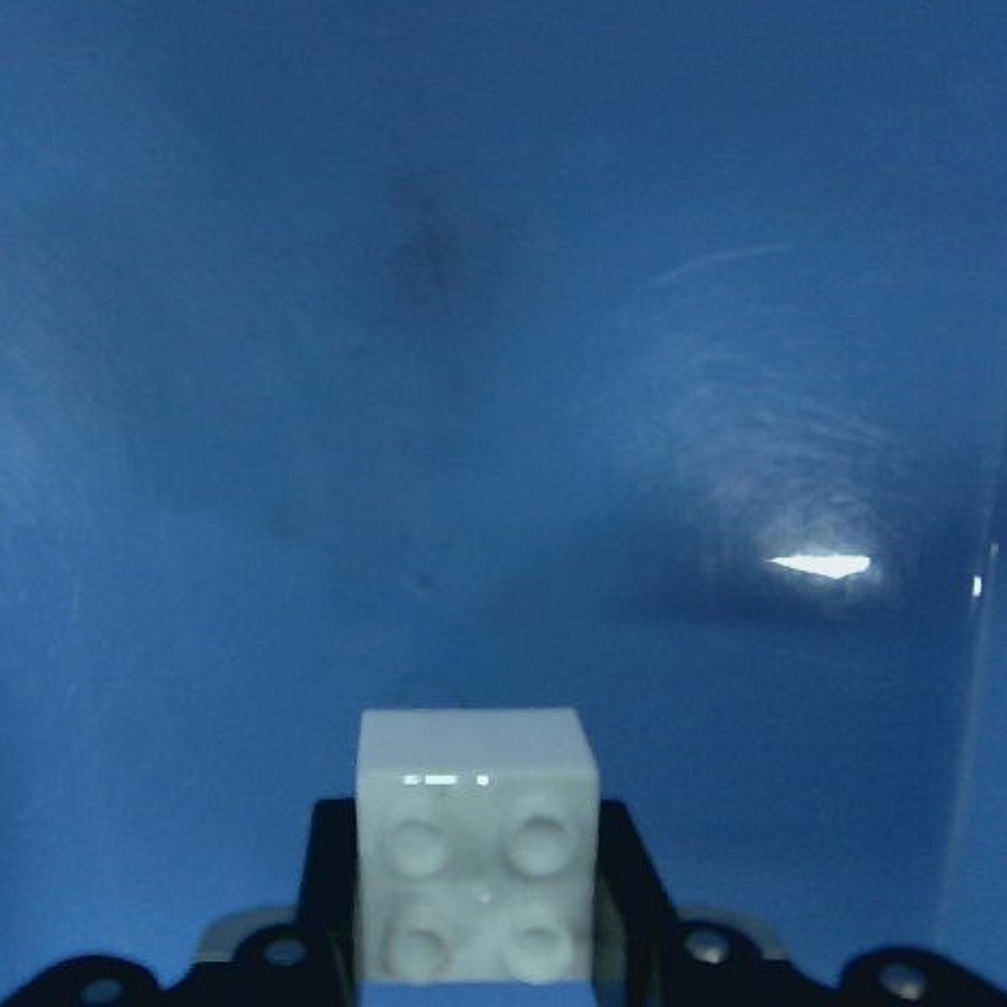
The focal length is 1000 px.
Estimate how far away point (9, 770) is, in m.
0.215
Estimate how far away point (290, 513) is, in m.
0.194
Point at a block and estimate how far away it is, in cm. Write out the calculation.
Pixel: (474, 800)
Edges: (359, 846), (595, 846)
Size in the image = 595 - 359 = 236 px
Real size ≈ 3.3 cm
Distance = focal length · real size / size in the image = 1000 · 3.3 / 236 = 14.0 cm
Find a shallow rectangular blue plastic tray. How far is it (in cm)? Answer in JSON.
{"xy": [225, 364], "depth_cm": 18.6}
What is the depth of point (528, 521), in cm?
19.1
